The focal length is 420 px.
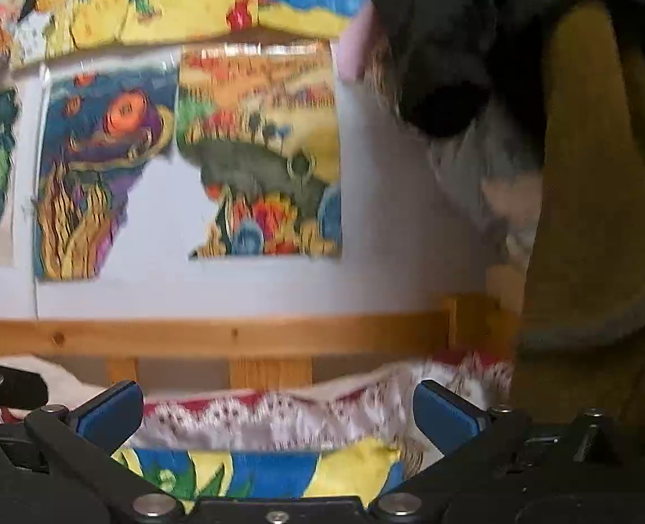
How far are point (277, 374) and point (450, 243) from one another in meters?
0.343

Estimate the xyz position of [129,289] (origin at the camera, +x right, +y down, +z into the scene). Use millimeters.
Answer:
(-309, 42, 622)

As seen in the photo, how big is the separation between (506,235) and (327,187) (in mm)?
315

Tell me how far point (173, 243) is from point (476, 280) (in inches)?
19.46

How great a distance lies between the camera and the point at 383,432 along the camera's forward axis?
17.80 inches

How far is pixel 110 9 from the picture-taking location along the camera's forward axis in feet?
1.969

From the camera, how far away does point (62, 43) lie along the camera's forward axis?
0.588 m

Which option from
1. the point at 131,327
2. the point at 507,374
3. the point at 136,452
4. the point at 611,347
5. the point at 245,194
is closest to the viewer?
the point at 611,347

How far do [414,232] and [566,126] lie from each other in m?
0.436

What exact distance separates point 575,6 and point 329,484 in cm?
46.5

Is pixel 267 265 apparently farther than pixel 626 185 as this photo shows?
Yes

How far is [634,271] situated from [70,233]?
28.81 inches

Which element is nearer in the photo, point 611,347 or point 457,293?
point 611,347

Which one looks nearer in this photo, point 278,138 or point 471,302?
point 471,302

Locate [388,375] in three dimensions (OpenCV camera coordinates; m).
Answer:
(0.088, 0.146, 0.527)

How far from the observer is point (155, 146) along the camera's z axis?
0.627m

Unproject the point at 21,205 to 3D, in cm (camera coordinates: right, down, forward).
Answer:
(-52.8, -10.8, 59.9)

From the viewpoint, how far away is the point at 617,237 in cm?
19.6

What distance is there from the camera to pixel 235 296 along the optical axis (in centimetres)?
63.9

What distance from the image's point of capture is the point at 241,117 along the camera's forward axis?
640mm

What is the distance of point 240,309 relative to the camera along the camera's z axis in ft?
2.099

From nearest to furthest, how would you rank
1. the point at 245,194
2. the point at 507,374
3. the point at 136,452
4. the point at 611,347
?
the point at 611,347 < the point at 507,374 < the point at 136,452 < the point at 245,194

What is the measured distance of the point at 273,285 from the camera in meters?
0.645
